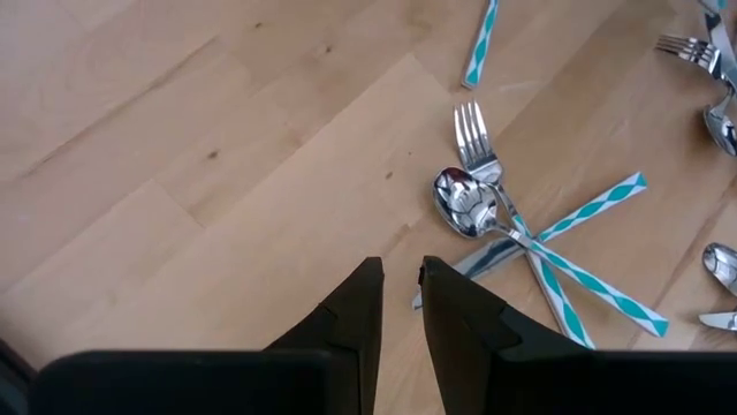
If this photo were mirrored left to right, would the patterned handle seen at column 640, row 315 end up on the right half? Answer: No.
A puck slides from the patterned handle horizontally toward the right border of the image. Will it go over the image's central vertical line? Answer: No.
